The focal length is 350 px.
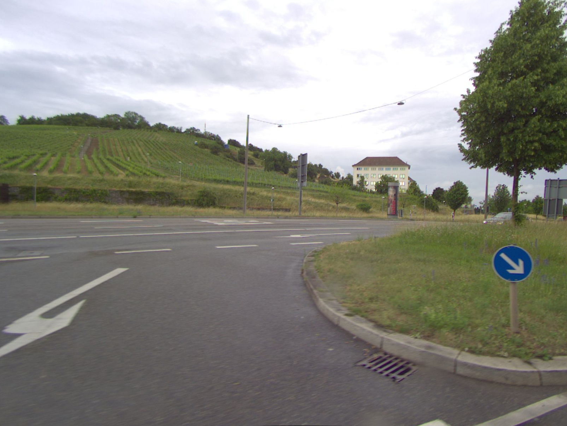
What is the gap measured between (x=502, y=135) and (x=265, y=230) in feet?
35.2

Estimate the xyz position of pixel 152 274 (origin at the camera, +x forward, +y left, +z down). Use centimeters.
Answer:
(703, 258, 117)

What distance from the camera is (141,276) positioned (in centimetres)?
683

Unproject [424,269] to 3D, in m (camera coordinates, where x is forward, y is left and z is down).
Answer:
(7.21, -2.99, 1.15)

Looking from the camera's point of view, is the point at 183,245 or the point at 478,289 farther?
the point at 183,245

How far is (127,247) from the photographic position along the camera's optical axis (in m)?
10.4

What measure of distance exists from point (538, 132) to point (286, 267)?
1175 cm

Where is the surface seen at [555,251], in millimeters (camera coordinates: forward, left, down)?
(9263, -7532, 1012)

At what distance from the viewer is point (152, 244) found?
36.6 ft

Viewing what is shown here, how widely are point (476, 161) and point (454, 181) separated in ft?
172

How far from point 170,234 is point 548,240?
42.3ft

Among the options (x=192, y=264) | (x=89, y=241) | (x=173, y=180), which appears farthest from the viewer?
(x=173, y=180)

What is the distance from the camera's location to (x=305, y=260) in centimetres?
868

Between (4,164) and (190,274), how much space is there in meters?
67.4

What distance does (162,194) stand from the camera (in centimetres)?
5526

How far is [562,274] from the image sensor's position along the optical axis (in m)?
7.07

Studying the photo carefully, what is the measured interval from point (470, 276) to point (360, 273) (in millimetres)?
2183

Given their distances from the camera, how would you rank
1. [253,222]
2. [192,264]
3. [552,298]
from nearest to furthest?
1. [552,298]
2. [192,264]
3. [253,222]

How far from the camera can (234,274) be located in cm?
720

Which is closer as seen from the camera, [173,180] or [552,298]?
[552,298]

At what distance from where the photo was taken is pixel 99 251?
9663 millimetres

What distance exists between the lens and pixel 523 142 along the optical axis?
42.6 feet

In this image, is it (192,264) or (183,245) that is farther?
(183,245)
